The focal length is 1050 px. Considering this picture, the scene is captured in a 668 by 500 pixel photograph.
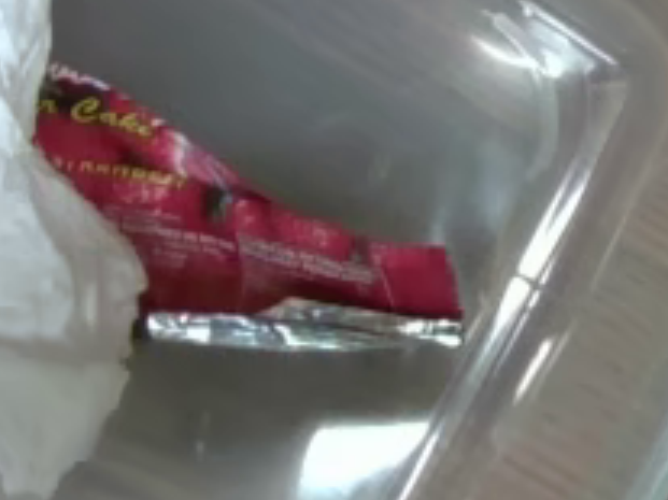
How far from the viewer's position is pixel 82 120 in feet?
0.79

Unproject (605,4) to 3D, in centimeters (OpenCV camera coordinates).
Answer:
(6.6, -6.1, 25.4)

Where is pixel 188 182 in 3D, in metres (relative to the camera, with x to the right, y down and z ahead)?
(-0.029, -0.014, 0.239)

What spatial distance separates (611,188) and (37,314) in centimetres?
13.6

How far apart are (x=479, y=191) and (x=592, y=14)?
52 millimetres

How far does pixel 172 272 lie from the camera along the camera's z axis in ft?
0.78

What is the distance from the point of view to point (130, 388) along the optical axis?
10.41 inches

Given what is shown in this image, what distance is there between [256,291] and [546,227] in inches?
3.12

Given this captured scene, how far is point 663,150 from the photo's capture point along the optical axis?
261 mm

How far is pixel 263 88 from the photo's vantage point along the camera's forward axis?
263mm

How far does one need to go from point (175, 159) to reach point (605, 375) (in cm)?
11.8

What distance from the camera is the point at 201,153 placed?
24.0 cm

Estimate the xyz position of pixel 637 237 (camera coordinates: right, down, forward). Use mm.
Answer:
(79, -4, 267)

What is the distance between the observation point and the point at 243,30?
0.26m

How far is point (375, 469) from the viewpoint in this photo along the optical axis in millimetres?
268

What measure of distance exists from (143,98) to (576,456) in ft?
0.45

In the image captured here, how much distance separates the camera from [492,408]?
0.878ft
